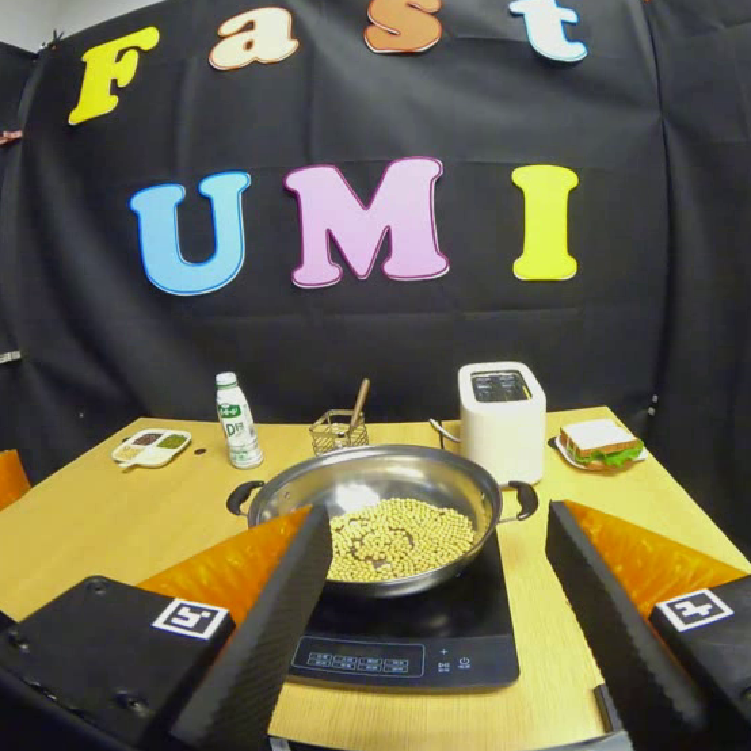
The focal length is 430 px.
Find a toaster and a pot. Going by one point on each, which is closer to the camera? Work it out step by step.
Toaster: at (502, 416), depth ≈ 62.5 cm
Pot: at (373, 490), depth ≈ 55.3 cm
Depths: 55.3 < 62.5
Closer to the camera: pot
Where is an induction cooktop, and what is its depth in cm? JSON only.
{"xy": [411, 633], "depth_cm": 32.2}
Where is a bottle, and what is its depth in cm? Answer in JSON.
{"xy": [237, 420], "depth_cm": 73.4}
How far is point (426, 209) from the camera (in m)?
1.036
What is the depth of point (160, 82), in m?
0.846
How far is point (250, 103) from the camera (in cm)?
91.8
